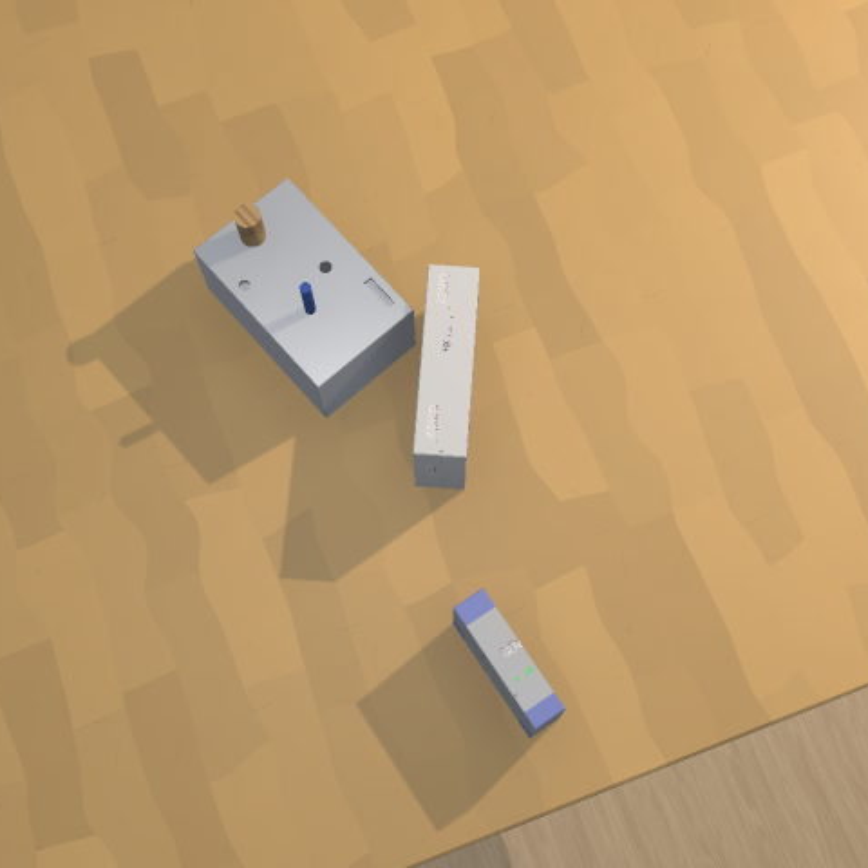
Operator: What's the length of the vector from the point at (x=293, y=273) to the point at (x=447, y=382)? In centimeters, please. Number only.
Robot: 13.2
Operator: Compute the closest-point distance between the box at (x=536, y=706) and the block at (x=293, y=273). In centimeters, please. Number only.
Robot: 16.8
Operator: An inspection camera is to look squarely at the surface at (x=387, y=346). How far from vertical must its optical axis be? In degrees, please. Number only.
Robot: 90
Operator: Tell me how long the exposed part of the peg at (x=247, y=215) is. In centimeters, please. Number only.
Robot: 3.0
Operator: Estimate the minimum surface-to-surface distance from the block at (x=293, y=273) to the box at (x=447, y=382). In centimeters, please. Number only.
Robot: 0.8
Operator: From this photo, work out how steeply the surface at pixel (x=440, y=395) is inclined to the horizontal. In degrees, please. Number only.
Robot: 0
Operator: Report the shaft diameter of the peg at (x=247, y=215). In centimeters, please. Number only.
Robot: 1.8
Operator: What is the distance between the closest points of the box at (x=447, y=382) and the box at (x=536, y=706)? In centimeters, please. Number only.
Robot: 8.0
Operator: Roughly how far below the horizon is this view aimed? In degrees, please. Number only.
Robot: 72
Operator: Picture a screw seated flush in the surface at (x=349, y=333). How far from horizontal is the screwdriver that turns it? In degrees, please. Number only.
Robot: 90
